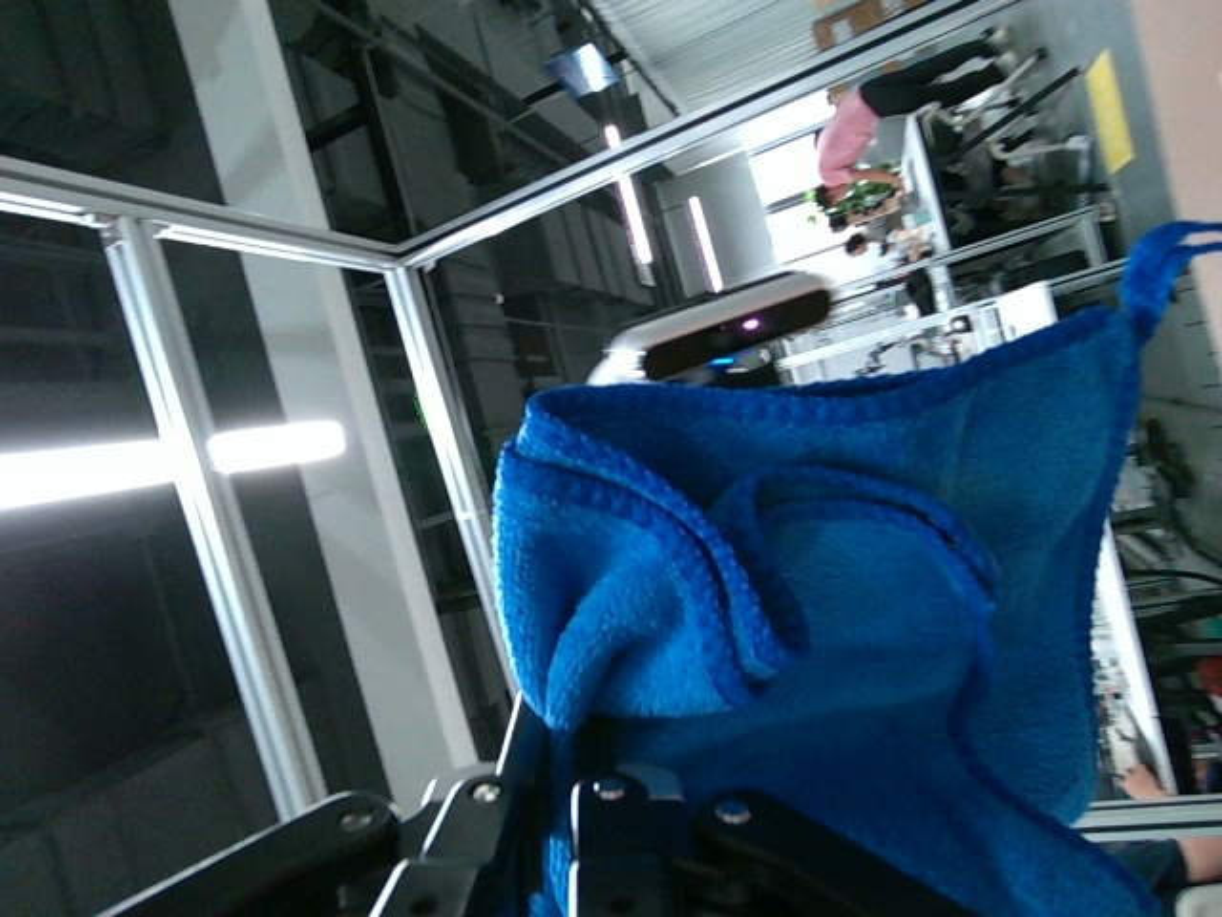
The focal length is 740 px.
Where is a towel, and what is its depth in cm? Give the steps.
Pixel: (841, 650)
Opposite edges: (495, 569), (1095, 569)
Span in pixels = 1095 - 495 = 600 px
True span: about 12.1 cm
Distance = focal length * true span / span in pixels = 740 * 12.1 / 600 = 14.9 cm
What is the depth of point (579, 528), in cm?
13.1
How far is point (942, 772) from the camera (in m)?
0.15
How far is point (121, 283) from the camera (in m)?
0.83
